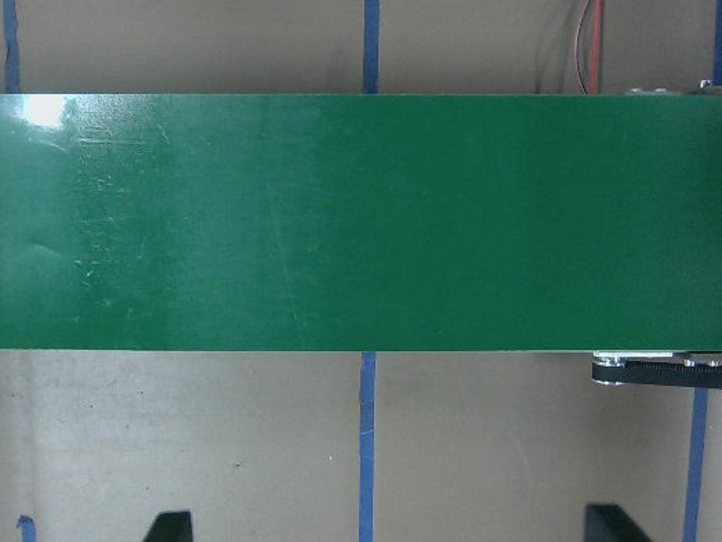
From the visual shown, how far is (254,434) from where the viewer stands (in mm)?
456

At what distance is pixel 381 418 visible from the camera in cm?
45.9

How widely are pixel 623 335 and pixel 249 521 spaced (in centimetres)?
28.8

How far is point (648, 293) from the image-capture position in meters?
0.384

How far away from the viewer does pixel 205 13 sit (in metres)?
0.430

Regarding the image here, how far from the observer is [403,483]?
0.464 metres

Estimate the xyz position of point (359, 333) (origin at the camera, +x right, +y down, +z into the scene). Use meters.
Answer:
(-0.001, 0.037, 0.378)

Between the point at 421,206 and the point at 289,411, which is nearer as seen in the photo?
the point at 421,206

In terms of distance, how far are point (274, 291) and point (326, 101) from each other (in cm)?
11.3

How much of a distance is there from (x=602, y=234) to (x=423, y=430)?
0.185 metres

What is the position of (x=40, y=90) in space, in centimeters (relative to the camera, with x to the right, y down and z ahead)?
(-21.7, -12.2, 43.0)

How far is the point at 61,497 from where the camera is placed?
45.4 centimetres

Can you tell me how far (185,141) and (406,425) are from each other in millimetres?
246

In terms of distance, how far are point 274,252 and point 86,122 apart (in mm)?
130

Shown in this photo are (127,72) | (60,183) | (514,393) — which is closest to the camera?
(60,183)

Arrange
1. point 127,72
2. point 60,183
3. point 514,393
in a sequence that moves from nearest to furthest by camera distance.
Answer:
point 60,183 < point 127,72 < point 514,393

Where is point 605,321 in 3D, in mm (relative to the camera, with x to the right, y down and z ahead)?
(144, 30, 383)

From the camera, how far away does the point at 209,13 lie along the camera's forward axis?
0.430 meters

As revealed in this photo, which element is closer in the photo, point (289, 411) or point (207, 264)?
point (207, 264)

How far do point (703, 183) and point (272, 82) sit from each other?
0.275 meters

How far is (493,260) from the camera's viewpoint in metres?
0.378

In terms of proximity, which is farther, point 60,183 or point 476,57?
point 476,57

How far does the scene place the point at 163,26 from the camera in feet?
1.409
